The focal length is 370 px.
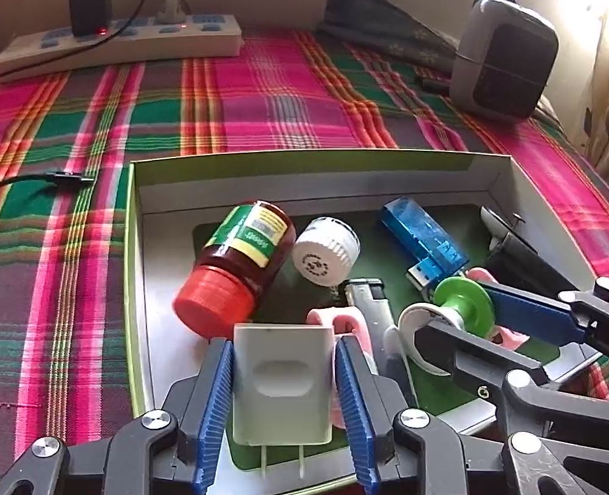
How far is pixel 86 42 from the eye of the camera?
0.27 meters

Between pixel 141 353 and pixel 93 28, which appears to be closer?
pixel 141 353

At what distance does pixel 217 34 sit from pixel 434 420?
35.5 centimetres

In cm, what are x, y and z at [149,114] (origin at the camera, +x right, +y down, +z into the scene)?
(-11.1, -9.7, 24.1)

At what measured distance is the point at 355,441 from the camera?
84 mm

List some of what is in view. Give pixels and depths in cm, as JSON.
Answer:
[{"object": "red-capped bottle", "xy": [237, 266], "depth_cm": 13.6}, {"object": "white cap", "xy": [324, 252], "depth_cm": 15.8}, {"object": "white plug adapter", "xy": [283, 388], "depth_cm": 10.9}, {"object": "shallow box", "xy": [313, 163], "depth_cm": 18.9}, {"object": "blue USB stick", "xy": [423, 242], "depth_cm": 18.6}]

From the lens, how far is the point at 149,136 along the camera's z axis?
0.22 m

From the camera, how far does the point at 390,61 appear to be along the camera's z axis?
0.41 m

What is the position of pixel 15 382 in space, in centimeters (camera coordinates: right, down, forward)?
(-11.9, 5.6, 11.3)

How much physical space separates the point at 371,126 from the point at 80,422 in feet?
0.90

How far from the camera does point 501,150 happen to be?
31.3cm

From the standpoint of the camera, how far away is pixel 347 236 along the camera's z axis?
16.1cm

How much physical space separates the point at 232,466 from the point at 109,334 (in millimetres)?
74

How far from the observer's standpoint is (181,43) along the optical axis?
30.3 cm

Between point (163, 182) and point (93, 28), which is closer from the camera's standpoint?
point (163, 182)

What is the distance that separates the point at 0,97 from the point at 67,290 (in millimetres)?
247

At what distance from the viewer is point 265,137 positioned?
0.25m

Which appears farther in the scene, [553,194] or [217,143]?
[553,194]
